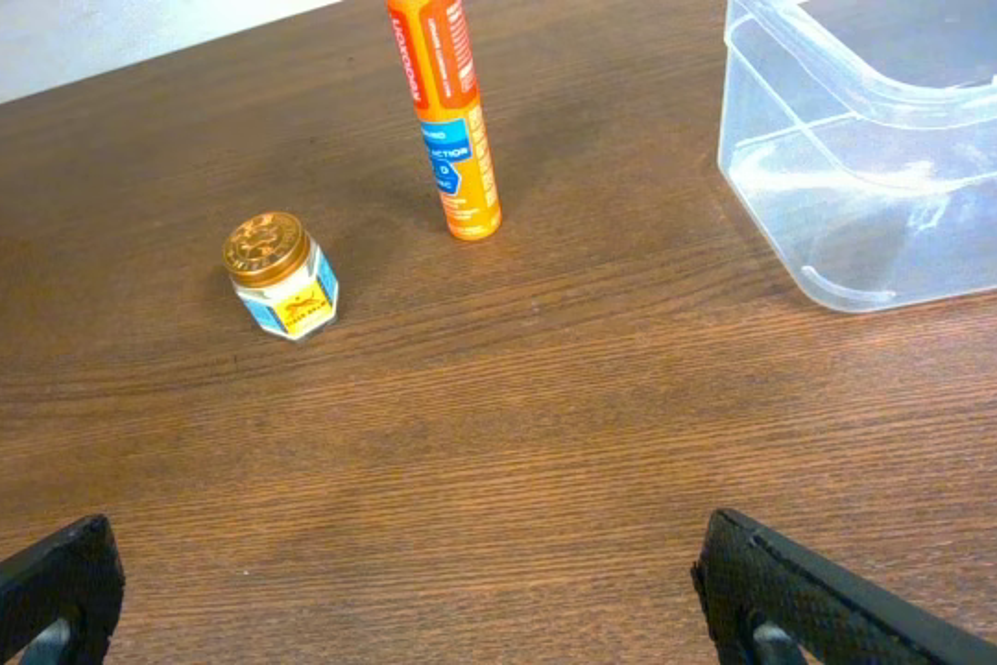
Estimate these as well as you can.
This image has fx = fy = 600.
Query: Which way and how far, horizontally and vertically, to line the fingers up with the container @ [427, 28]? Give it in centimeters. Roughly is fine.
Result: 0 centimetres to the right and 8 centimetres up
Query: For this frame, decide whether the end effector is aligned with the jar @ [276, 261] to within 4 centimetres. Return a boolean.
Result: False
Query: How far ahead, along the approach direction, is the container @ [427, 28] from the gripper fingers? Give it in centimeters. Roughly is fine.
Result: 18 centimetres
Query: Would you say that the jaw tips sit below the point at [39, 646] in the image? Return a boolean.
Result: False
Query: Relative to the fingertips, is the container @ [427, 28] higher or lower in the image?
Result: Higher
